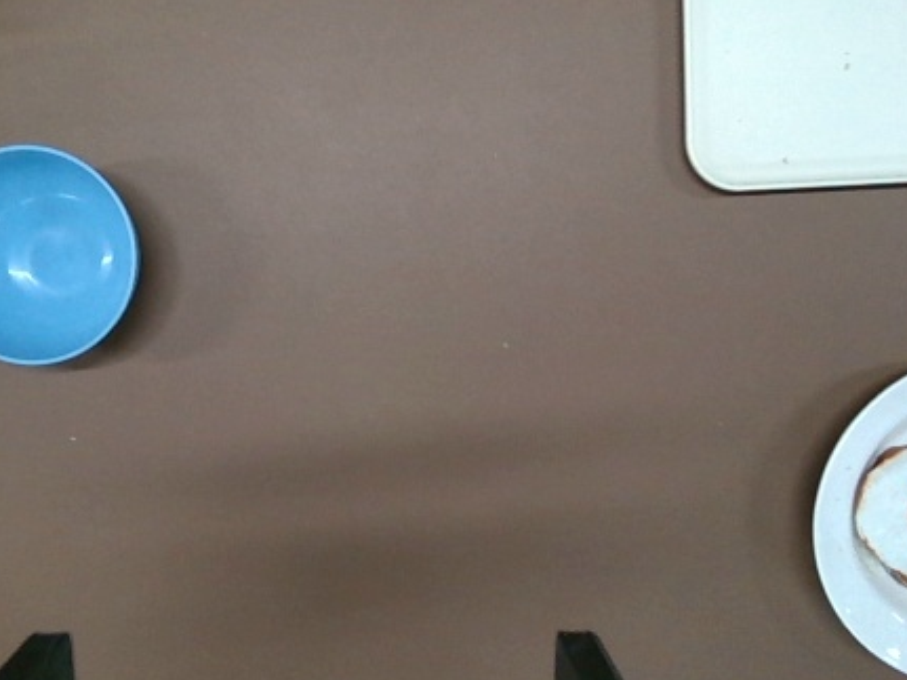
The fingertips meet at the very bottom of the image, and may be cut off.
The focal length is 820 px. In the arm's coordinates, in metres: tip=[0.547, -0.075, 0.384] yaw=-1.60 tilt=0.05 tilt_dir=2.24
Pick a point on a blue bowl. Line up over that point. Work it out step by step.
Blue bowl: at (30, 255)
Where the gripper would land: (376, 364)
Offset right in the picture ≈ -0.229 m
Offset up in the picture ≈ 0.076 m
Picture right, in the arm's axes = (cos(yaw), sin(yaw)) = (cos(-1.60), sin(-1.60)) = (-0.029, -1.000)
Picture up, in the arm's axes = (-sin(yaw), cos(yaw)) = (1.000, -0.029)
Move = offset right × picture right + offset up × picture up = -0.229 × (-0.029, -1.000) + 0.076 × (1.000, -0.029) = (0.083, 0.227) m
New position = tip + move = (0.547, -0.075) + (0.083, 0.227) = (0.630, 0.152) m
Distance to move = √(0.083² + 0.227²) = 0.242 m
Already lined up (within 0.02 m)? 0.242 ≥ 0.02, so no
